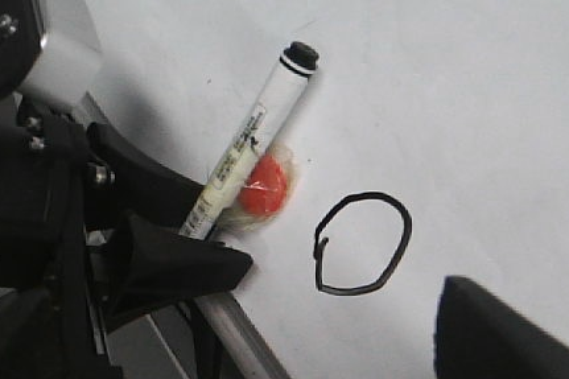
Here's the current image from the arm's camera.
| the marker at [287, 83] from fingertips, gripper axes | 17 millimetres to the right, then 7 millimetres up, then 155 millimetres forward |
